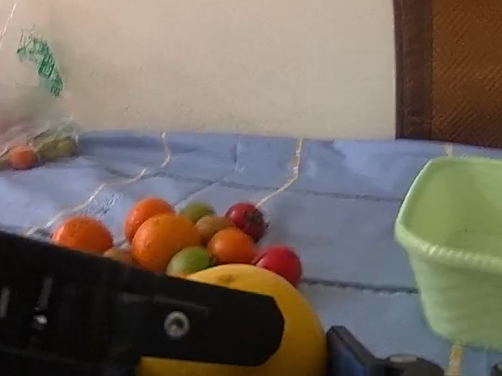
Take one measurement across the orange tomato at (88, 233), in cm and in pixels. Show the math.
Actual size ≈ 3.5 cm
Opposite edges: (57, 227), (112, 239)
Size in pixels = √((112 - 57)² + (239 - 227)²) = 56 px
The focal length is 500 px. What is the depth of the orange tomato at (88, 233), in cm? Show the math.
Distance from the camera = focal length · actual size / size in pixels = 500 · 3.5 / 56 = 31.2 cm
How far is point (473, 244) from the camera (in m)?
0.31
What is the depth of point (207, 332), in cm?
8.5
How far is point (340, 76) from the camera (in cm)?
47.5
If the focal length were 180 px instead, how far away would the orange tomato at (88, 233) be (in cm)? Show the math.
Distance from the camera = focal length · actual size / size in pixels = 180 · 3.5 / 56 = 11.2 cm
